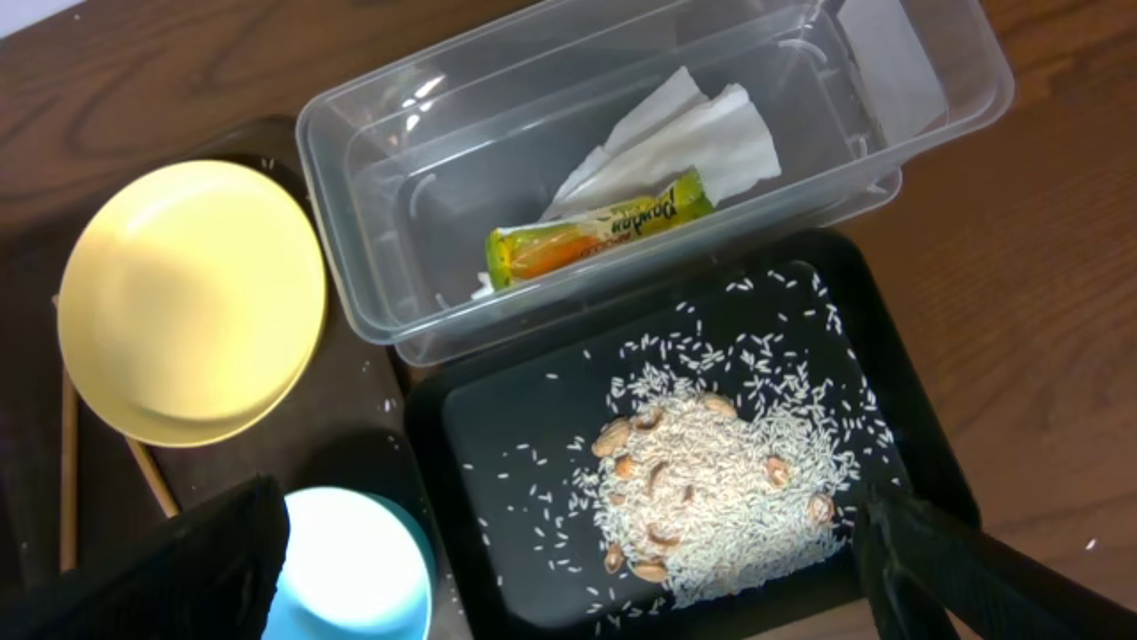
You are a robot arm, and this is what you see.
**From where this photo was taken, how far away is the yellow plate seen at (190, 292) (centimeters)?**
Looks like 38.7 cm.

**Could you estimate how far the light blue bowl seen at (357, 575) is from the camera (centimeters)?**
It's roughly 35.0 cm from the lens.

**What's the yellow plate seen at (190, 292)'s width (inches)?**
Probably around 7.0 in.

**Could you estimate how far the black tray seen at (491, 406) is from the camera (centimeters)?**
Maybe 35.5 cm.

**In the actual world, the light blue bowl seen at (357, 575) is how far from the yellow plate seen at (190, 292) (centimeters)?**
Roughly 21.8 cm.

